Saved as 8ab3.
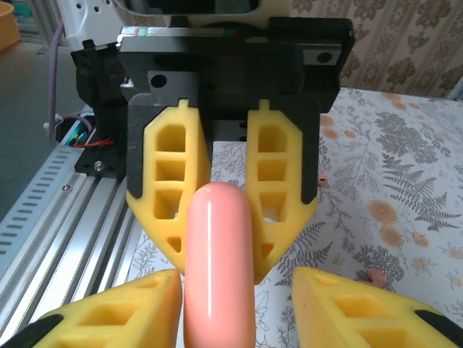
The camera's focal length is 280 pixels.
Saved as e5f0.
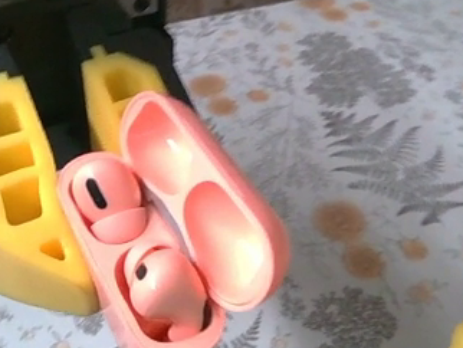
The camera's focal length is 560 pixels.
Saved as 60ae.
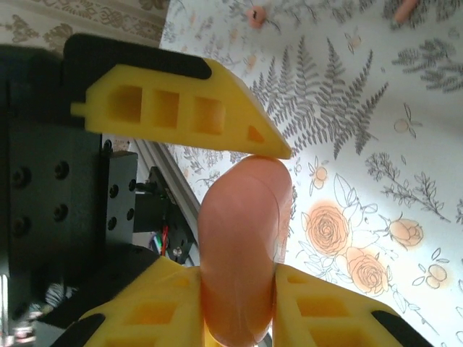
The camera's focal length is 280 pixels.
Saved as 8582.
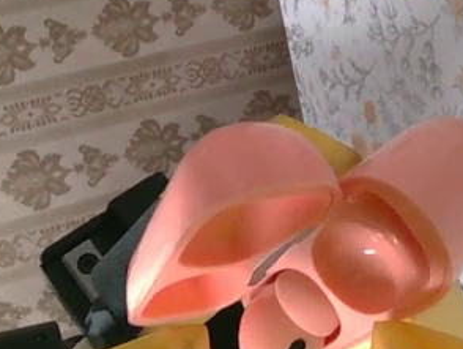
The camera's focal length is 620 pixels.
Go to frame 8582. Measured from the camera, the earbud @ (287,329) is 106 mm away.
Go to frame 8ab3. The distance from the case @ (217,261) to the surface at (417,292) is 338 mm.
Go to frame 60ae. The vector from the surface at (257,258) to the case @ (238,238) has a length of 8 mm.
